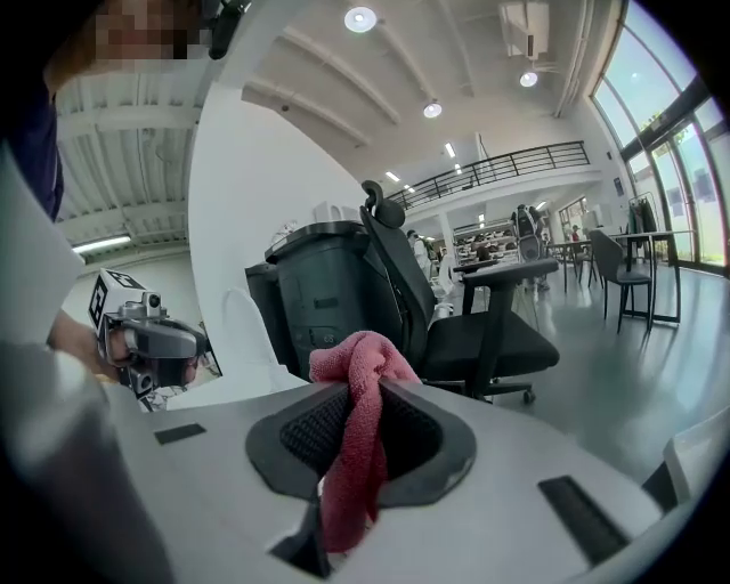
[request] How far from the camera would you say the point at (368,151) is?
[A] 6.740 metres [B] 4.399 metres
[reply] B
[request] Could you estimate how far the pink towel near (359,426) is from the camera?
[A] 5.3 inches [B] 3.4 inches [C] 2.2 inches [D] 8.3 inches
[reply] B
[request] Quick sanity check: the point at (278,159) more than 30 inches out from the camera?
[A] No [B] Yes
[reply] B
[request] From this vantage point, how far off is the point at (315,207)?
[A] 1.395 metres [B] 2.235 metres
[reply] B
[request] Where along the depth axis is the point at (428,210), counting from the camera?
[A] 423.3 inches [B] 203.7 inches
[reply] B
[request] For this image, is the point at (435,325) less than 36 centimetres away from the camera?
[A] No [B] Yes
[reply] A
